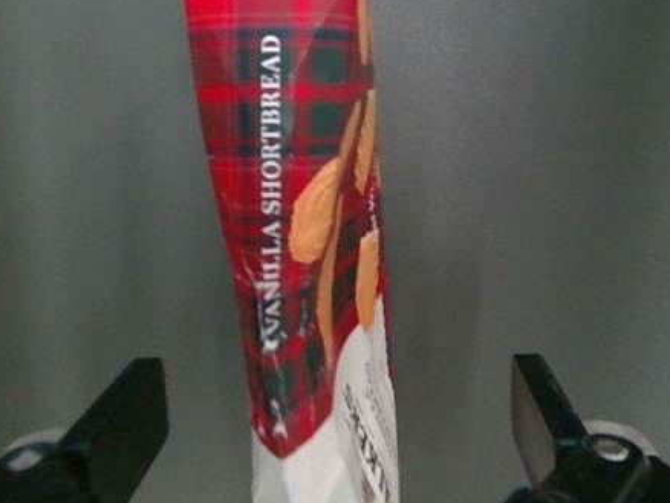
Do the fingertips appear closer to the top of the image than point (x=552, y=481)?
yep
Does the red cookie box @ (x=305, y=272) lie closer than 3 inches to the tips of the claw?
yep
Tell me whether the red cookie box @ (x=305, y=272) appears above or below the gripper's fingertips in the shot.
above
